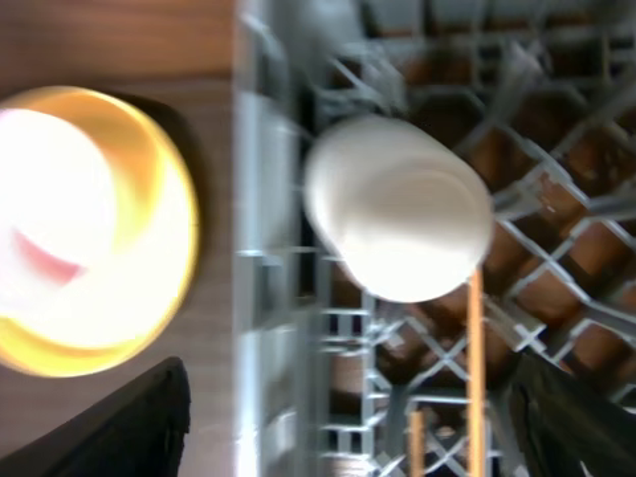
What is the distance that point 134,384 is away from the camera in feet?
0.262

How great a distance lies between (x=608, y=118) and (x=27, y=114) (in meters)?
0.323

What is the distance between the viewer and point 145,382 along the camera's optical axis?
0.266 feet

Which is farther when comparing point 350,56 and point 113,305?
point 113,305

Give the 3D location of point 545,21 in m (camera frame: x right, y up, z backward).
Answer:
(0.120, 0.115, -0.219)

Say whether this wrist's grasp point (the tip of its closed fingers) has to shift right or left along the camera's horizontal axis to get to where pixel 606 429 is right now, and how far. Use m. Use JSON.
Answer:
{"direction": "right", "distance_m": 0.037}

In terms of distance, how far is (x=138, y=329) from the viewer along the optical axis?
29.1 cm

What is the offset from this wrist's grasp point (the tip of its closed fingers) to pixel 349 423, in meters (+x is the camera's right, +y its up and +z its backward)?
(0.013, -0.074, -0.156)

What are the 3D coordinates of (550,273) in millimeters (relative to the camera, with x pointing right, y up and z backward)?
(130, -20, -231)

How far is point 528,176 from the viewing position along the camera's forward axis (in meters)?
0.226

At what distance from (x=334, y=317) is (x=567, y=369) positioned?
0.441 feet

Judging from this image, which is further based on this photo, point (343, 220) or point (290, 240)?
point (290, 240)

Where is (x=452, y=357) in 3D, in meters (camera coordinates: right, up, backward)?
(0.073, -0.064, -0.229)

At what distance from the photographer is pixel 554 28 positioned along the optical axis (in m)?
0.219

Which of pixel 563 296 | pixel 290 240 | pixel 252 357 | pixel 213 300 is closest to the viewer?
pixel 252 357

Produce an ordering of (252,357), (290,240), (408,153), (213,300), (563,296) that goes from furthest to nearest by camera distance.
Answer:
(213,300)
(563,296)
(290,240)
(252,357)
(408,153)

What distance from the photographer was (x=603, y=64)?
21.6cm

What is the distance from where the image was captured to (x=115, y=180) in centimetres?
25.8

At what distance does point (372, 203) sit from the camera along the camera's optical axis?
14.8 centimetres

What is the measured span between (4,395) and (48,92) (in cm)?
22.1

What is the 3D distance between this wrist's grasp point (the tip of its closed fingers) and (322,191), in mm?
93

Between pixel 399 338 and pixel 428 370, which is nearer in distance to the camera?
pixel 428 370

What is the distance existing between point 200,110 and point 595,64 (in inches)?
9.32

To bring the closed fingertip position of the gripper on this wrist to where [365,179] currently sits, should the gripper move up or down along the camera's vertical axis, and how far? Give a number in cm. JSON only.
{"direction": "up", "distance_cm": 5.5}

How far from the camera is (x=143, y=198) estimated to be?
0.291m

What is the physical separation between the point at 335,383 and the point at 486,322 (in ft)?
0.318

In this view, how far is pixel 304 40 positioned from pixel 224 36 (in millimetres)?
96
